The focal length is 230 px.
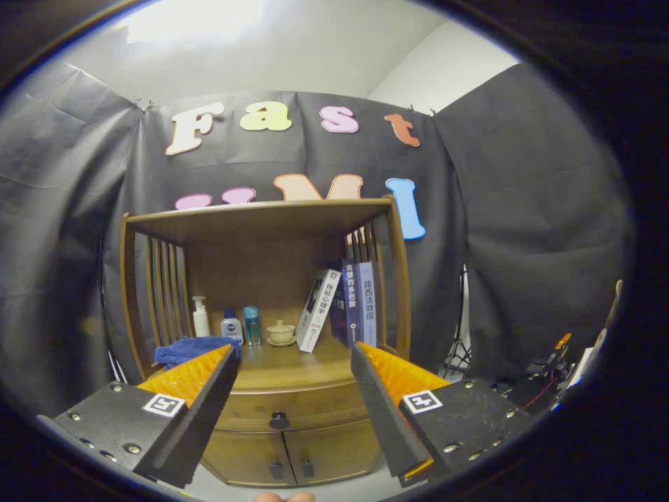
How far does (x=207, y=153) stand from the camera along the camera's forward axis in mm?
794

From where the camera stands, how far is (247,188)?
2.636 feet

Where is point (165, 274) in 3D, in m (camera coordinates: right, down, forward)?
(-0.428, 0.066, 0.465)

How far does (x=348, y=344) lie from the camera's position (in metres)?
0.544

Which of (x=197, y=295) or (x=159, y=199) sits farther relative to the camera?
(x=159, y=199)

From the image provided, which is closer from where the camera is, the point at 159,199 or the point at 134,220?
the point at 134,220

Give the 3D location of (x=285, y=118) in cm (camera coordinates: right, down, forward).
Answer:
(-21.0, -76.5, 93.9)

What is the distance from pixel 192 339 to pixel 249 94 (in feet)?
4.465

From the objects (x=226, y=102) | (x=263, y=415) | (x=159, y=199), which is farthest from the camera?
(x=226, y=102)

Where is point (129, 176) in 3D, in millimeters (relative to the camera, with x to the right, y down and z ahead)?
(-836, -389, 620)

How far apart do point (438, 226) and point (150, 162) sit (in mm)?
1360

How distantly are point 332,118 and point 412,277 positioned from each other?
974 millimetres

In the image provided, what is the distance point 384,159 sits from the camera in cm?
102.0

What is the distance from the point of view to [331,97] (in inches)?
41.88

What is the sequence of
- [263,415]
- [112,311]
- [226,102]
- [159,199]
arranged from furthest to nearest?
1. [226,102]
2. [159,199]
3. [112,311]
4. [263,415]

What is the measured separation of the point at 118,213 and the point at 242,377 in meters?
0.815

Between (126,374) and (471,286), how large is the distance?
1633mm

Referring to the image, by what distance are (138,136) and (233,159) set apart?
0.577 metres

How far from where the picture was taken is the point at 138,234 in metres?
0.613

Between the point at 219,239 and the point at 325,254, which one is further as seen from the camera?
the point at 325,254

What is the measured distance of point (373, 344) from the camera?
52.5 cm

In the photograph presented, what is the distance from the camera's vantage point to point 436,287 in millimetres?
944

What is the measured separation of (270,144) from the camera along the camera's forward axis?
877 millimetres
